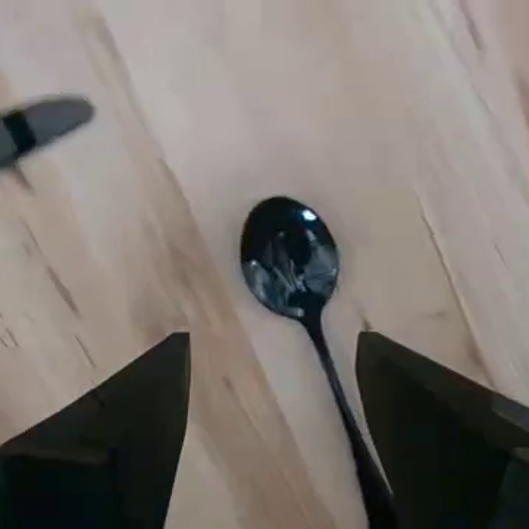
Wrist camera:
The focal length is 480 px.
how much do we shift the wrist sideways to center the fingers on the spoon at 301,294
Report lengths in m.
Best guess: 0.019 meters right.
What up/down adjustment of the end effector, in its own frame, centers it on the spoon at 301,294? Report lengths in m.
Go 0.022 meters down.
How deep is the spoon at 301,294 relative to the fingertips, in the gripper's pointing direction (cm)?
Something like 8.1 centimeters.
